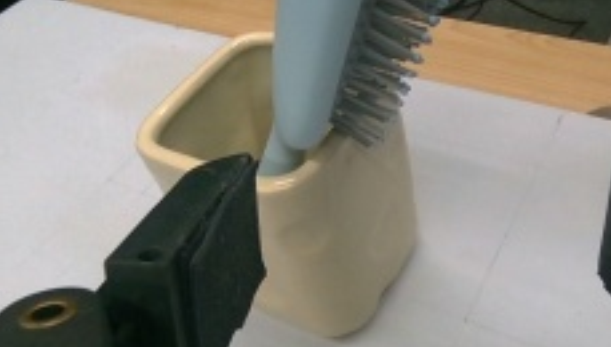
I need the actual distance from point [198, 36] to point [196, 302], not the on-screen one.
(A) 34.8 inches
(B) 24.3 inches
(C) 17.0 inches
C
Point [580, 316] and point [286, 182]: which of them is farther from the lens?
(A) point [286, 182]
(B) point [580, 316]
B
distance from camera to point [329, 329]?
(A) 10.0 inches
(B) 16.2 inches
A
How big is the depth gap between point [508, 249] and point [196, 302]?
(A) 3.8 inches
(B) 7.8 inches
B
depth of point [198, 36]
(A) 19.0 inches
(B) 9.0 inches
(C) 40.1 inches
A
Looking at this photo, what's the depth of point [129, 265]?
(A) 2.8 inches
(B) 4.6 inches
A
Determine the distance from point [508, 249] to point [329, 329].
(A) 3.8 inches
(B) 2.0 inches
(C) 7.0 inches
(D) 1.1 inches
A
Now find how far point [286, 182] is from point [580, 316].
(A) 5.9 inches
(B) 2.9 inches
A
